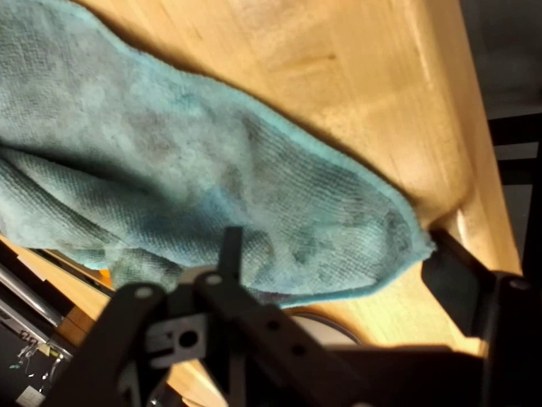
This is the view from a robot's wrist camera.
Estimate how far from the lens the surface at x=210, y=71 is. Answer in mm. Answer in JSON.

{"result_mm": 150}

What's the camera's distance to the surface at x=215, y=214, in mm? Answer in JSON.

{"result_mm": 195}

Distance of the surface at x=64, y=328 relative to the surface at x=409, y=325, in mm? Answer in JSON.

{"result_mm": 2800}

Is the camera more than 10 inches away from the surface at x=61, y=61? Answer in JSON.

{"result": false}

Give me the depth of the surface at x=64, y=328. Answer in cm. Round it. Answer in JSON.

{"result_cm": 255}

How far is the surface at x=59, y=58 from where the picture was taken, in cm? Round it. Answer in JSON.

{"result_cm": 17}

